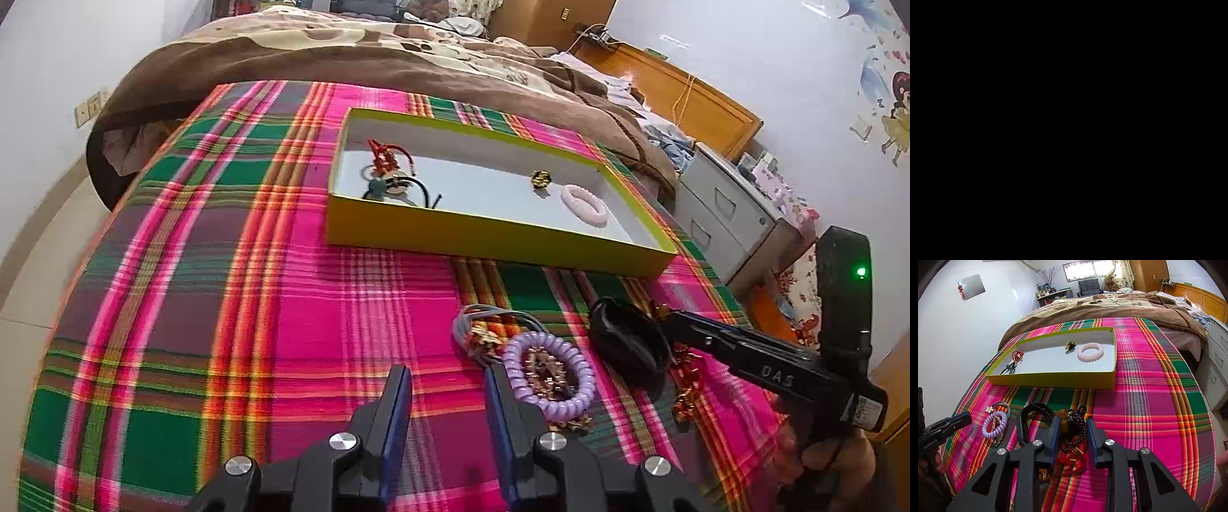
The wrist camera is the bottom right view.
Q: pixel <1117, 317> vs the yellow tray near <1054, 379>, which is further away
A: Pixel <1117, 317>.
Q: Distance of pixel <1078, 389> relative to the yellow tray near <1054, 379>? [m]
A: About 0.038 meters.
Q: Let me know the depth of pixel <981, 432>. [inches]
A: About 6.3 inches.
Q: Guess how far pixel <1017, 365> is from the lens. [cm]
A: About 27.0 centimeters.
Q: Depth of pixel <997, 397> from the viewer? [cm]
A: About 21.3 centimeters.
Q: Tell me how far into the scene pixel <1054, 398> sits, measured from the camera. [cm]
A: About 17.2 centimeters.
